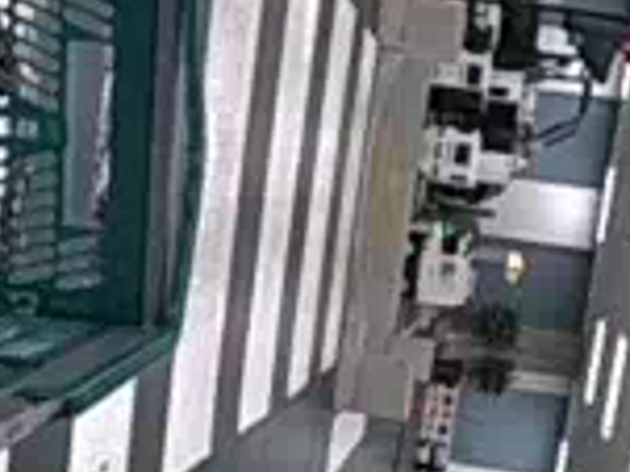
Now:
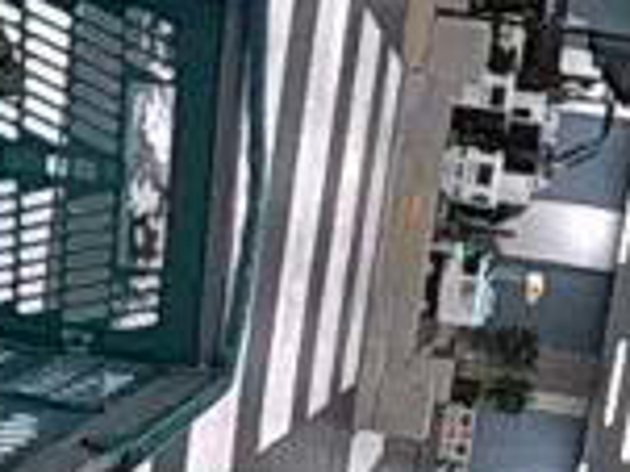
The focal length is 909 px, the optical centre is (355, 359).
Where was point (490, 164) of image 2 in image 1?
[468, 144]
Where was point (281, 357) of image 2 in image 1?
[259, 334]
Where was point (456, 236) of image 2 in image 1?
[435, 215]
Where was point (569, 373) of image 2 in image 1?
[551, 353]
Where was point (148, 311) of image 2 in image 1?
[93, 271]
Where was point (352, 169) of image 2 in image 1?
[328, 147]
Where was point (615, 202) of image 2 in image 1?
[593, 181]
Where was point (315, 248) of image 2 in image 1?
[291, 225]
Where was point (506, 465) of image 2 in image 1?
[489, 445]
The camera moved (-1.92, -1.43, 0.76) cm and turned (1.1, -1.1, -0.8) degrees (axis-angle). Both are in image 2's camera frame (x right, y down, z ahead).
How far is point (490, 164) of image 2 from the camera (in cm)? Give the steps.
In image 1: (468, 144)
Lens distortion: small
With the camera's turn undone = (468, 144) rotated by (-1.1, 1.1, 0.8) degrees = (488, 164)
Disparity in x = 488 - 490 = -2 px, too small to triangulate
Depth by eye ~ 894.0 cm
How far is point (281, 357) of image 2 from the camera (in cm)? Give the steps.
In image 1: (259, 334)
Lens distortion: small
With the camera's turn undone = (259, 334) rotated by (-1.1, 1.1, 0.8) degrees = (277, 350)
Disparity in y = 350 - 357 = -7 px, too small to triangulate
Depth by eye ~ 426.9 cm
